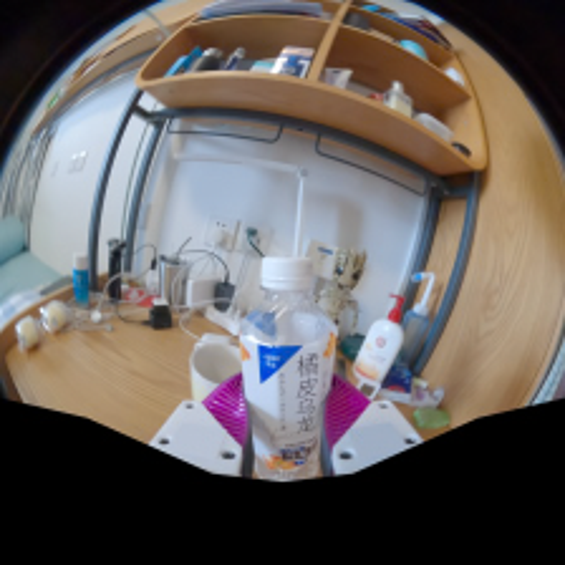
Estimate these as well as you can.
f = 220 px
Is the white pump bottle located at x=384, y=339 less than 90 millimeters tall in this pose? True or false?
false
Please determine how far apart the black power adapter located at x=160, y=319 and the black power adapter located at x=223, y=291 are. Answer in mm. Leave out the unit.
159
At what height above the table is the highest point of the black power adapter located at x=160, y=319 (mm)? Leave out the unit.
52
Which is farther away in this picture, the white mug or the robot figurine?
robot figurine
